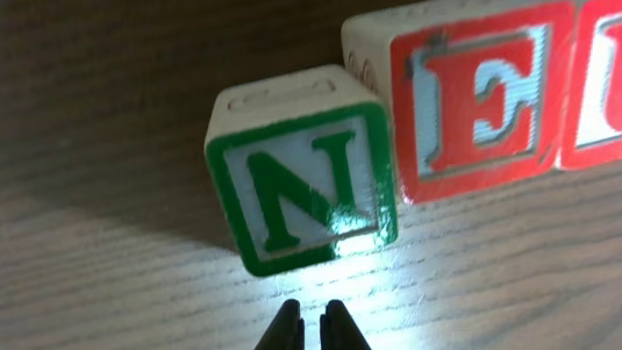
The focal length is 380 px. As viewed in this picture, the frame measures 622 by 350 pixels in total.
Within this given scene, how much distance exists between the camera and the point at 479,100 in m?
0.06

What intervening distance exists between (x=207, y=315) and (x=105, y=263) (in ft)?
0.11

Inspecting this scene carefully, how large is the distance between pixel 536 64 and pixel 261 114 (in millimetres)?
44

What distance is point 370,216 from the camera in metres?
0.06

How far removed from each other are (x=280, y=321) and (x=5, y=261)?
0.236ft

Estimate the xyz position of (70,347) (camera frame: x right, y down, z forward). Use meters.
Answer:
(-0.071, 0.050, 0.108)

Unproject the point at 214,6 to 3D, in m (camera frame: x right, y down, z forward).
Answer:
(-0.019, -0.034, 0.076)

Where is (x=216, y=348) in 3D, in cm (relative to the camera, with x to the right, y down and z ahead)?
(-3.0, 5.5, 11.7)

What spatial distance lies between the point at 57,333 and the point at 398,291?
10.1 cm

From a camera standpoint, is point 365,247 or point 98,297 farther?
point 98,297

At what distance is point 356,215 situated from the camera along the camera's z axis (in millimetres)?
63

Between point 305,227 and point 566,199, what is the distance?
92 mm

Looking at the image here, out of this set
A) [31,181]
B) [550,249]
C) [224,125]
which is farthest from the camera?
[550,249]

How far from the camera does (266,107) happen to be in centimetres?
6.3

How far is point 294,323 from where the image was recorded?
8.2 cm

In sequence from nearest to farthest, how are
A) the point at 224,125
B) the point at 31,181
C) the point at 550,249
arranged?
1. the point at 224,125
2. the point at 31,181
3. the point at 550,249

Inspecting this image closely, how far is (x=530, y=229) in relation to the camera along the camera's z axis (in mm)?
116

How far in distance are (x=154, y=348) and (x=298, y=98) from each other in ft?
0.31

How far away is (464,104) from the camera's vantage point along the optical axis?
0.199 ft

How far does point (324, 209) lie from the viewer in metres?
0.06

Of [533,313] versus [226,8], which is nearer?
[226,8]

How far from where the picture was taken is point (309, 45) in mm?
82

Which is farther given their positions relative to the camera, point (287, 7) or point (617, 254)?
point (617, 254)
